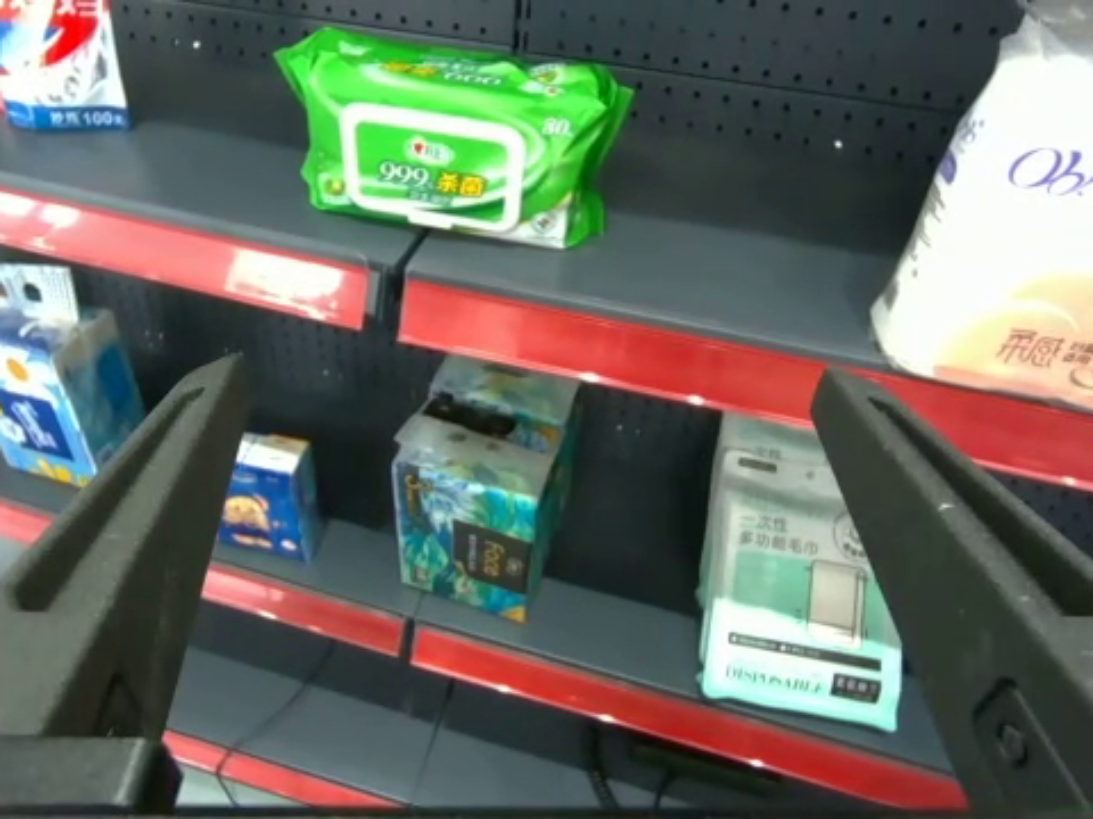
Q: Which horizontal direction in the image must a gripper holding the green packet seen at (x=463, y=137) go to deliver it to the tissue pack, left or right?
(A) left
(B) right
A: (A)
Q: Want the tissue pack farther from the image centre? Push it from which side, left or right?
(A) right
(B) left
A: (A)
